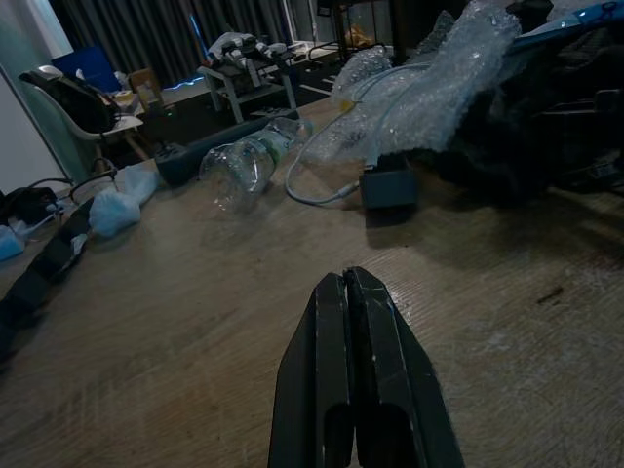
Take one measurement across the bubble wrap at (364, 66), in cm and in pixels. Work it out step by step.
Physical span ≈ 8.1 cm
Edge pixels: (332, 90), (385, 52)
Span in pixels = √((385 - 332)² + (90 - 52)²) = 65 px
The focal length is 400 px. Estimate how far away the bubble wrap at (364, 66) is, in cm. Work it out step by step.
Depth = focal length × physical span / span in pixels = 400 × 8.1 / 65 = 49.8 cm
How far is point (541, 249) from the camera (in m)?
0.26
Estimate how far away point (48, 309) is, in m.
0.33
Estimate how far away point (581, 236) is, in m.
0.26
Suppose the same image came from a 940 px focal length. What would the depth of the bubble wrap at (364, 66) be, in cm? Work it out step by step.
Depth = focal length × physical span / span in pixels = 940 × 8.1 / 65 = 117.1 cm
